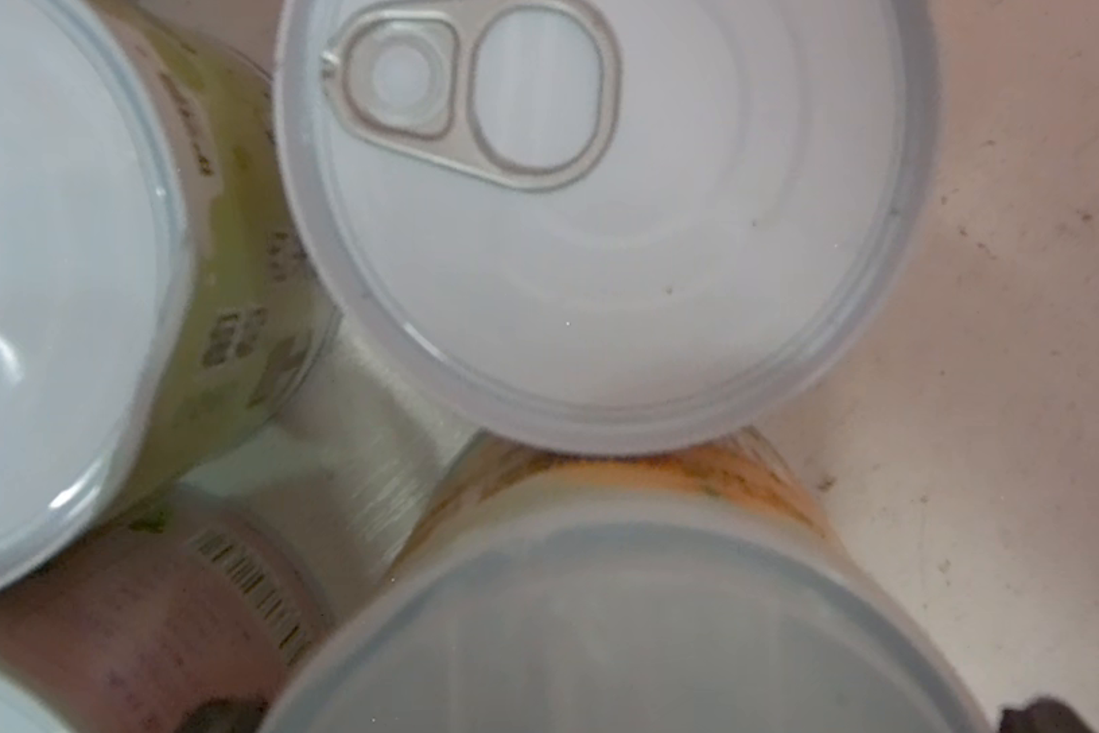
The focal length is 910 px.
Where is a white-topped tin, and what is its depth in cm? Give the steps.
Position in the image: (608, 82)
Opposite edges: (276, 100), (938, 100)
Span in the image = 938 - 276 = 662 px
Physical span ≈ 7.4 cm
Depth = focal length * physical span / span in the image = 910 * 7.4 / 662 = 10.2 cm
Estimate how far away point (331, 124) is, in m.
0.101
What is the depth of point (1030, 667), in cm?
16.6
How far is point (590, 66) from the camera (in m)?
0.103
